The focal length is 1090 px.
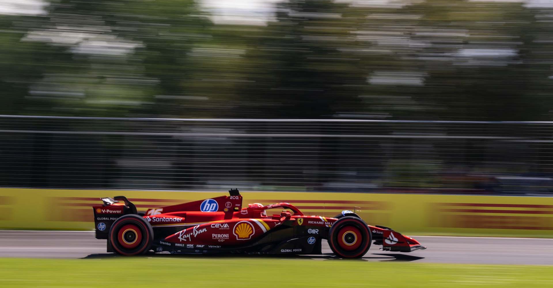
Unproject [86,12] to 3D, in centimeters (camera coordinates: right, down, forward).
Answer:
(-531, -368, 3042)

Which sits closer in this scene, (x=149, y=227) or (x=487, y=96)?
(x=149, y=227)

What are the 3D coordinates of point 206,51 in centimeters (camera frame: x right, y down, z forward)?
(-197, -261, 3059)

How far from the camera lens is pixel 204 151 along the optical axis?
21.4 metres

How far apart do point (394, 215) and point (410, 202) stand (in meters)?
0.41

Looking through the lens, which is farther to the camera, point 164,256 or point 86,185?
point 86,185

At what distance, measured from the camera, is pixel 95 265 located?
12.4 metres

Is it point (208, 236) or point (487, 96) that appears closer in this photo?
point (208, 236)

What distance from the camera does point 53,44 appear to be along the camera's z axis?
2998cm

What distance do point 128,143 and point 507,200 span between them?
24.3 ft

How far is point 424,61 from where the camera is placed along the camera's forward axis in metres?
29.5

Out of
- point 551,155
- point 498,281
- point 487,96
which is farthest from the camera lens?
point 487,96

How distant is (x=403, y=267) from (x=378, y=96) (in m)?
17.2

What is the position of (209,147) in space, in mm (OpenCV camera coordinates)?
(-1324, 65, 21406)

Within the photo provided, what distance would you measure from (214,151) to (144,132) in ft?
4.79

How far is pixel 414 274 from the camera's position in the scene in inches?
453

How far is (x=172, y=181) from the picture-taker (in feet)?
69.7

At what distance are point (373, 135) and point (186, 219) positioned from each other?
7.38 metres

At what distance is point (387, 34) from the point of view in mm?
29891

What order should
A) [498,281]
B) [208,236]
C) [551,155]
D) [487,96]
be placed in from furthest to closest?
1. [487,96]
2. [551,155]
3. [208,236]
4. [498,281]

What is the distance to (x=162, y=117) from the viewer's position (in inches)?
1160

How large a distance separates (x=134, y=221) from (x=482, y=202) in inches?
327

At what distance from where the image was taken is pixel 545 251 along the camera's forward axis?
16.6 meters
